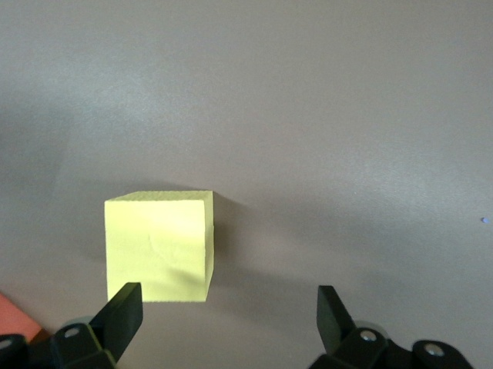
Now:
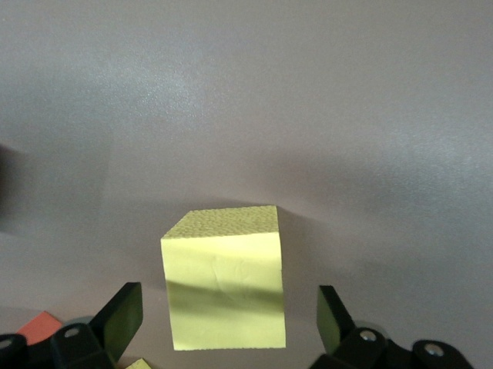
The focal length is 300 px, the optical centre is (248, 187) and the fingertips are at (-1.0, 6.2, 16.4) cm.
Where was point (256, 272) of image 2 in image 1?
[184, 236]
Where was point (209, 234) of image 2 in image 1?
[147, 199]
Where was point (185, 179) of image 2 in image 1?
[135, 163]
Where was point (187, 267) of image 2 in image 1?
[125, 226]
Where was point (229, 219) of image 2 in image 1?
[168, 195]
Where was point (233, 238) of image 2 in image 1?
[166, 203]
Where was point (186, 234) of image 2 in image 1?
[127, 199]
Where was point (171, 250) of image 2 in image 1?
[113, 210]
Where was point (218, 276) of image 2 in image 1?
[151, 237]
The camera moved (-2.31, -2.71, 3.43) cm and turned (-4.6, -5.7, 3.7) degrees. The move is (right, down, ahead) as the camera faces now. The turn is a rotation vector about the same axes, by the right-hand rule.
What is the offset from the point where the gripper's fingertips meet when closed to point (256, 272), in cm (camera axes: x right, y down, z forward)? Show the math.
Match in image 1: (184, 236)
Lens distortion: small
Corrected for the turn = (184, 236) rotated by (4.6, 5.7, -3.7) degrees = (218, 214)
Parallax in y = 214 - 272 = -58 px
Pixels from centre = 214 - 187 = 27 px
Depth = (focal length × move down - pixels from centre × move ahead) / parallax = (300 × (-2.71) - 27 × 3.43) / (-58) = (-813 - 92.61) / (-58) = -905.61 / (-58) = 15.6 cm
Right of the camera = (x - centre x) × depth / focal length = (256 - 248) × 15.6 / 300 = 0.4 cm
Down from the camera = (y - centre y) × depth / focal length = (272 - 187) × 15.6 / 300 = 4.4 cm
From the fingertips = (right, down, depth) - fingertips = (0.4, 4.4, 15.6) - (-1.0, 6.2, 16.4) = (1.4, -1.8, -0.8) cm
If I closed now, would that point be between the fingertips? no
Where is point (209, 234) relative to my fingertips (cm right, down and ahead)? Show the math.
Match in image 1: (147, 199)
Lens distortion: small
Corrected for the turn = (147, 199) rotated by (4.6, 5.7, -3.7) degrees = (179, 180)
Parallax in y = 180 - 234 = -54 px
Pixels from centre = 180 - 187 = -7 px
Depth = (focal length × move down - pixels from centre × move ahead) / parallax = (300 × (-2.71) - (-7) × 3.43) / (-54) = (-813 - (-24.01)) / (-54) = -788.99 / (-54) = 14.6 cm
Right of the camera = (x - centre x) × depth / focal length = (209 - 248) × 14.6 / 300 = -1.9 cm
Down from the camera = (y - centre y) × depth / focal length = (234 - 187) × 14.6 / 300 = 2.3 cm
From the fingertips = (right, down, depth) - fingertips = (-1.9, 2.3, 14.6) - (-1.0, 6.2, 16.4) = (-0.9, -3.9, -1.8) cm
If I closed now, would that point be between the fingertips? no
